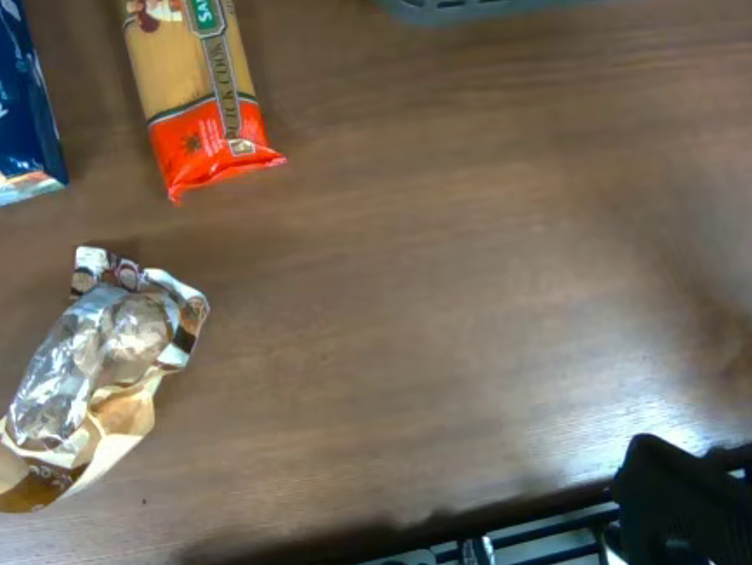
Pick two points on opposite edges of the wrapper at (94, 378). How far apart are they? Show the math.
Real size ≈ 18.1 cm
Edges: (24, 511), (151, 270)
Size in the image = √((151 − 24)² + (511 − 270)²) = 272 px
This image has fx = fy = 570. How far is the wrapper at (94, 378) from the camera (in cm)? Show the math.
Distance = focal length × real size ÷ size in the image = 570 × 18.1 ÷ 272 = 37.9 cm
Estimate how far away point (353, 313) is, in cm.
43.0
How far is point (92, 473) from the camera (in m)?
0.369
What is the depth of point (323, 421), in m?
0.422
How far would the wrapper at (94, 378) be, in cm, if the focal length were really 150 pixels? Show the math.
Distance = focal length × real size ÷ size in the image = 150 × 18.1 ÷ 272 = 10.0 cm
